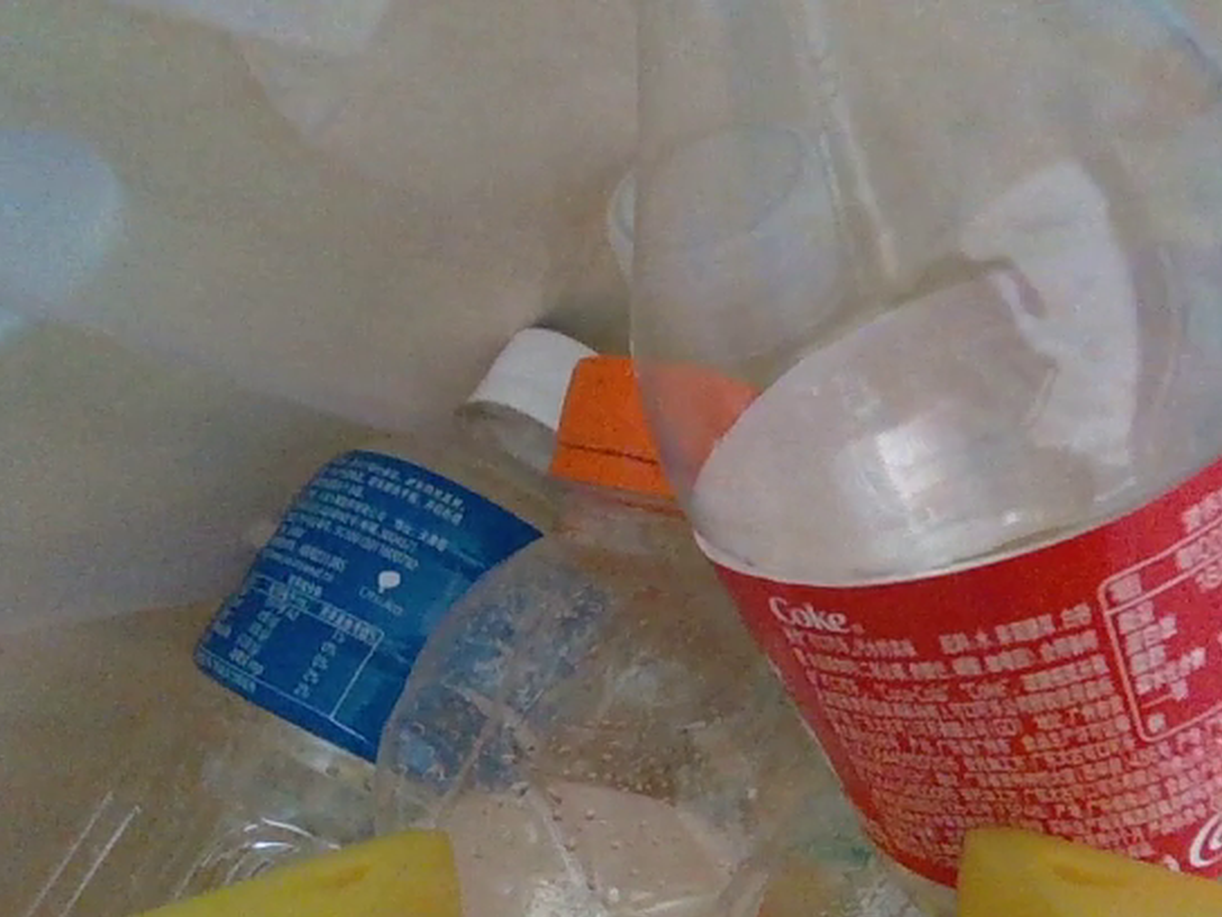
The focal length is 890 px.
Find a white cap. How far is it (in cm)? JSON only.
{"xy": [526, 380], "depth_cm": 17.0}
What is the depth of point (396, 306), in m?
0.14
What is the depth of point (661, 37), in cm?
11.3
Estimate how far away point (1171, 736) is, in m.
0.08
